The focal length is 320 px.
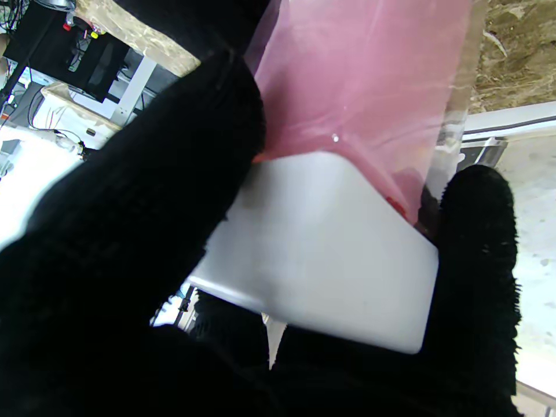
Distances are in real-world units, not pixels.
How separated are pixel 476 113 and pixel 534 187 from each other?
167 mm

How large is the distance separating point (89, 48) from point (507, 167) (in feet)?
8.609

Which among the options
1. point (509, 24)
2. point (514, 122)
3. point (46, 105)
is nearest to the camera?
point (509, 24)

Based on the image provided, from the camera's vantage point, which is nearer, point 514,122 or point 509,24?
point 509,24

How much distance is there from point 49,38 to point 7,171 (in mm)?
1268

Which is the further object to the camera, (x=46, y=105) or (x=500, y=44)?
(x=46, y=105)

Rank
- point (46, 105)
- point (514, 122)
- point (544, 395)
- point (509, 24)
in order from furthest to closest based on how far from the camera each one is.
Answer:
point (46, 105) → point (514, 122) → point (509, 24) → point (544, 395)

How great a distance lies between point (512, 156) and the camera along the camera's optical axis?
423 mm

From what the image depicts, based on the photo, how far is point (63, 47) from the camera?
2142mm

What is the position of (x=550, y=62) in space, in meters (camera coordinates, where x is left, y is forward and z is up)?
(-0.319, 0.353, 0.170)

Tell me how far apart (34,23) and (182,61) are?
6.852 feet

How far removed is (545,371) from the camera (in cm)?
27.5

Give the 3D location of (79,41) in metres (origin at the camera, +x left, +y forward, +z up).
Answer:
(1.332, 2.184, 1.115)

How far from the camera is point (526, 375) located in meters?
0.285

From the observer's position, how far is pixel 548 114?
1.335 ft

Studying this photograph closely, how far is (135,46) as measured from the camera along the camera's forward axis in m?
0.681

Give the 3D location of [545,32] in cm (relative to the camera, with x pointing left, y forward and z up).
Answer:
(-28.5, 32.2, 18.8)

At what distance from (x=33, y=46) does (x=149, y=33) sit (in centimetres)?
207.3

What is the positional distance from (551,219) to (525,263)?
0.059 m

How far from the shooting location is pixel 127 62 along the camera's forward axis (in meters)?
2.463

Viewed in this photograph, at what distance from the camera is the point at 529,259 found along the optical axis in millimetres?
330

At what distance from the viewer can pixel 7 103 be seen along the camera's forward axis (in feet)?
7.141
